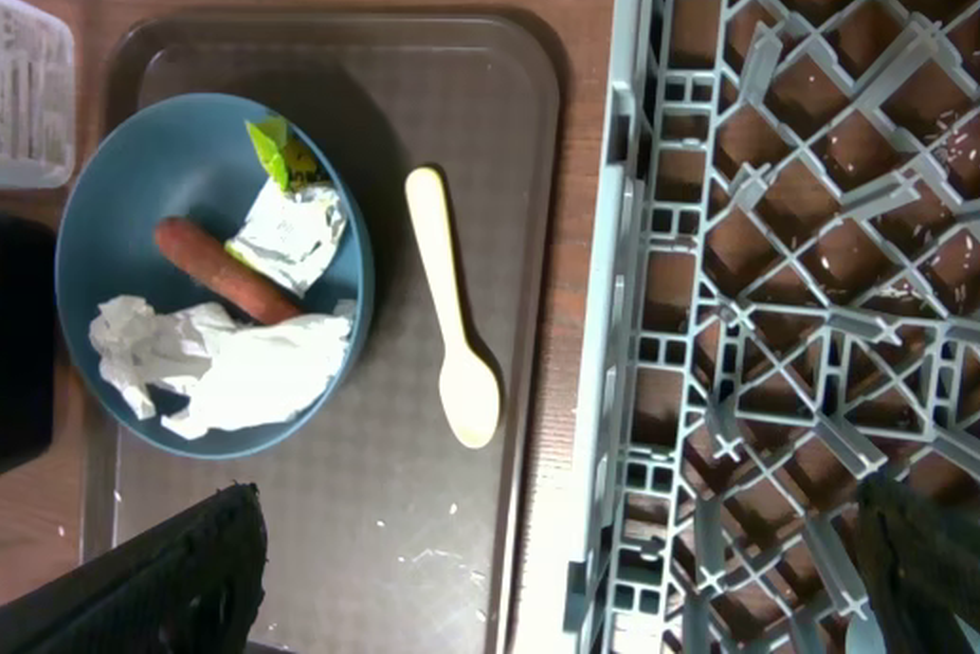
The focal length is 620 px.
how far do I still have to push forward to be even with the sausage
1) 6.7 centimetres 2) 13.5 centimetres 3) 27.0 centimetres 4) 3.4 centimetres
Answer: 3
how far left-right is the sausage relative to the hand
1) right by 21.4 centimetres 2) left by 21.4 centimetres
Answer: 2
